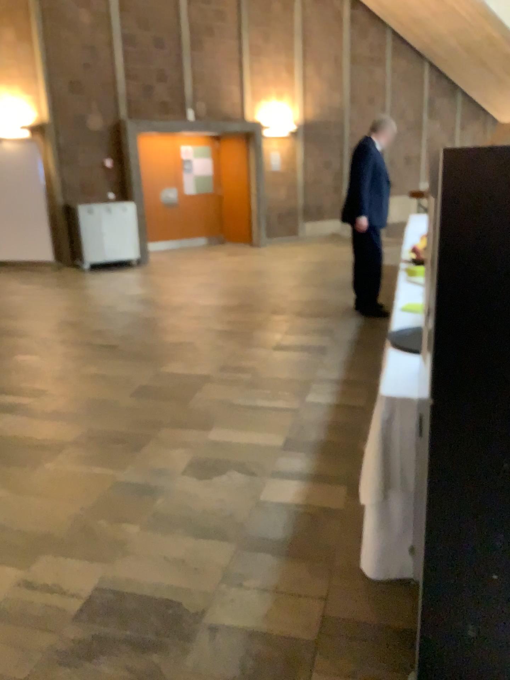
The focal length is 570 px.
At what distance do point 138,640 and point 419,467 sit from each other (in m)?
1.12

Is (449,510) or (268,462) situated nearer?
(449,510)

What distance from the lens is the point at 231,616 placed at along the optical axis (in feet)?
6.52

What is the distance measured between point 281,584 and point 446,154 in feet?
5.35

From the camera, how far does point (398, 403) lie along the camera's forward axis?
78.0 inches

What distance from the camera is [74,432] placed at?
135 inches

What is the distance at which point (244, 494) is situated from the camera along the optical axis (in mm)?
2732

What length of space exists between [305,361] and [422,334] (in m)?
2.84

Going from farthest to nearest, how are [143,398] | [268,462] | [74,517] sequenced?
[143,398] → [268,462] → [74,517]

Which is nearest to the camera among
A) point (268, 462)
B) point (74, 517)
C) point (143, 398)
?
point (74, 517)

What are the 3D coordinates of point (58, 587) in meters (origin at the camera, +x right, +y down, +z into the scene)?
(-0.75, 0.94, 2.16)

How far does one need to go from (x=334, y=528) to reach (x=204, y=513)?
1.94 feet

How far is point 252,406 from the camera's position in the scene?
3.71 metres

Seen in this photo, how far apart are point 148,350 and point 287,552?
2.85 metres

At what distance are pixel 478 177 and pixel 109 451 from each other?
2594 millimetres

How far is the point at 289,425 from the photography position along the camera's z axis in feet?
11.2

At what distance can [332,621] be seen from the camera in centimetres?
195

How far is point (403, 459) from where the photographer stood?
6.74 feet

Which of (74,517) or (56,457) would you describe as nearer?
(74,517)

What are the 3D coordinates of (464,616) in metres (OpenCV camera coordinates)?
(0.51, 0.68, 1.41)

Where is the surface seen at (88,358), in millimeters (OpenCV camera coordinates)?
(-1377, 168, 4684)

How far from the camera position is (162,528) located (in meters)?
2.50
